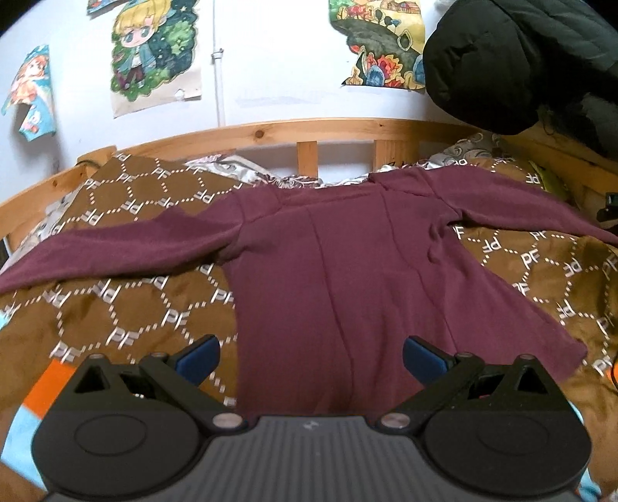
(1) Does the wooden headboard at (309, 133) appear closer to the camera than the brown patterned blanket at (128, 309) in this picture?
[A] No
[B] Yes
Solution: [A]
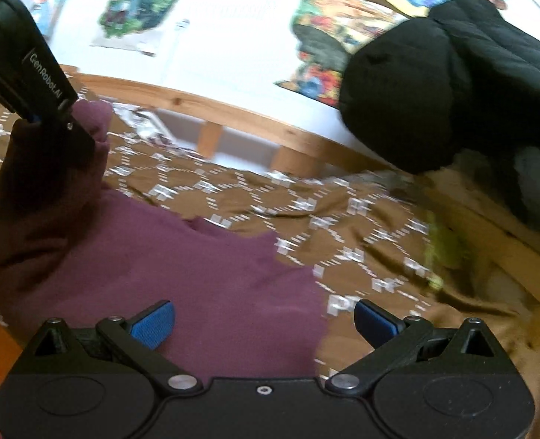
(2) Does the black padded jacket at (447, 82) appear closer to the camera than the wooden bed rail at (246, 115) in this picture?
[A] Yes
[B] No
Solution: [A]
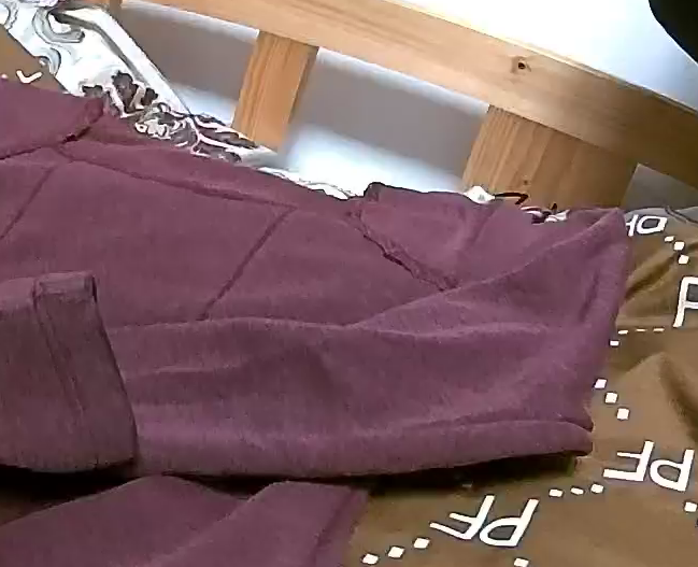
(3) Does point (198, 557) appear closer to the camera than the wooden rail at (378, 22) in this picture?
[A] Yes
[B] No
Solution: [A]
